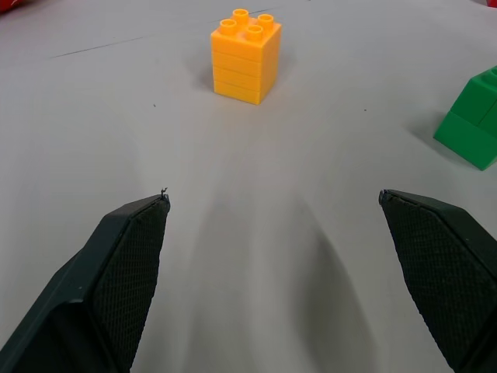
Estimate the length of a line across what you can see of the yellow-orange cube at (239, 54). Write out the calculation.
Physical size ≈ 4.1 cm
Endpoints: (211, 52), (277, 59)
Size in pixels = sqrt((277 - 211)^2 + (59 - 52)^2) = 66 px
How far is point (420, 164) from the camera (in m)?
0.164
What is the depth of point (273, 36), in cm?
17.3
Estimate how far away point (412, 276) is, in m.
0.082
